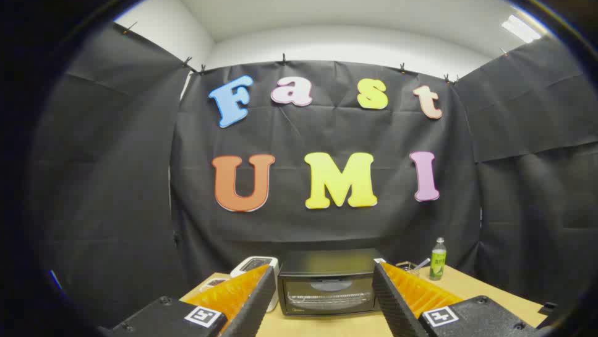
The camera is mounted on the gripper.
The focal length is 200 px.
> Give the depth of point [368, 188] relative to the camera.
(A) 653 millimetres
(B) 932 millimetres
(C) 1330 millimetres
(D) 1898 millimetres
B
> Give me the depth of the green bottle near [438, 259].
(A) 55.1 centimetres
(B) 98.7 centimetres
A
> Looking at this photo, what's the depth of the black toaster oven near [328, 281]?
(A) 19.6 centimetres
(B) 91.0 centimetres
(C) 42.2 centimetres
C
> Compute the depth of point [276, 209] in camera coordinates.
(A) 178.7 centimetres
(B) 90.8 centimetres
B
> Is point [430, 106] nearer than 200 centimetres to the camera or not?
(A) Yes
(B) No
A
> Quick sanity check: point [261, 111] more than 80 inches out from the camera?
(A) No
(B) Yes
A
